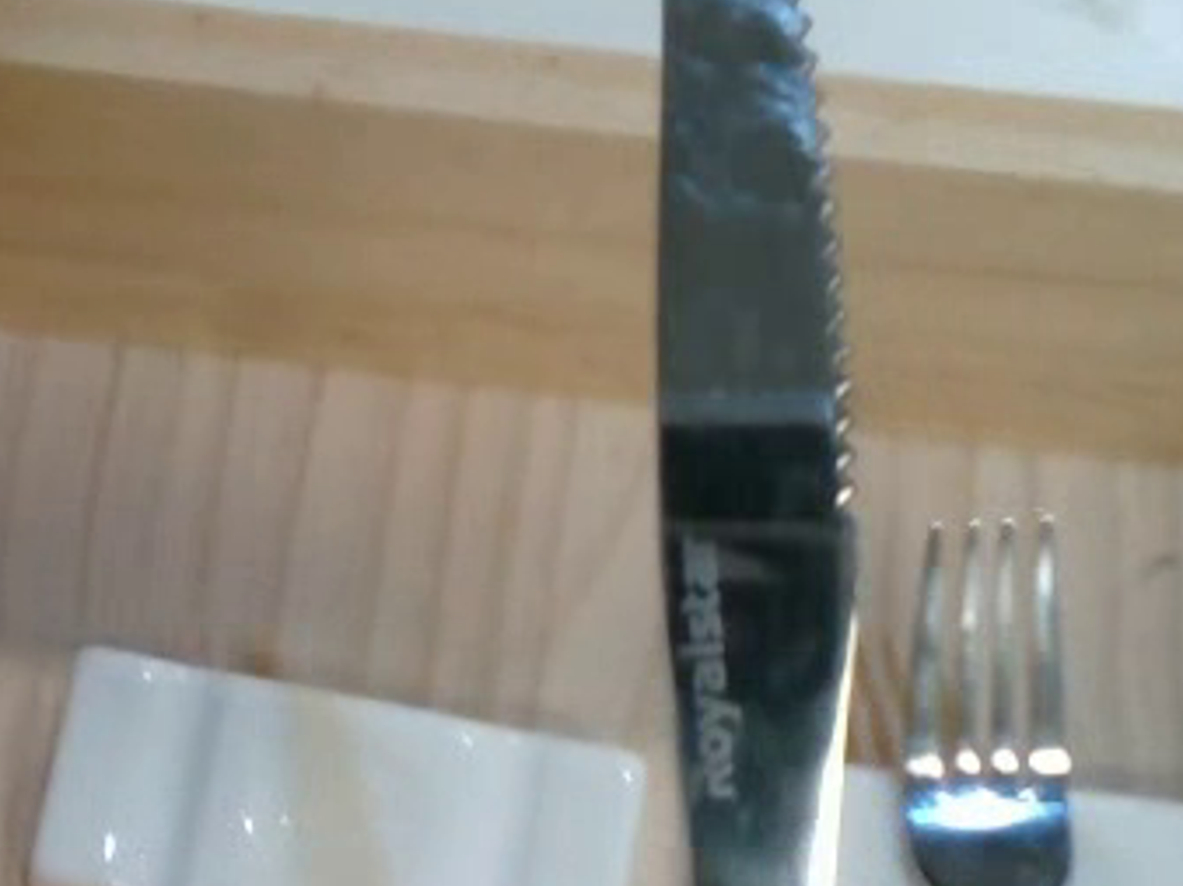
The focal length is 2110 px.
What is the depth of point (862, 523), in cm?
40.4
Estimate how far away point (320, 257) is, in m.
0.384
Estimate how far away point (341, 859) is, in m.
0.370
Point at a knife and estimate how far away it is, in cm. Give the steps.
Location: (761, 548)
Endpoints: (663, 479), (845, 472)
Size in pixels = sqrt((845 - 663)^2 + (479 - 472)^2) = 182 px
Actual size ≈ 1.4 cm
Depth = focal length * actual size / size in pixels = 2110 * 1.4 / 182 = 16.2 cm
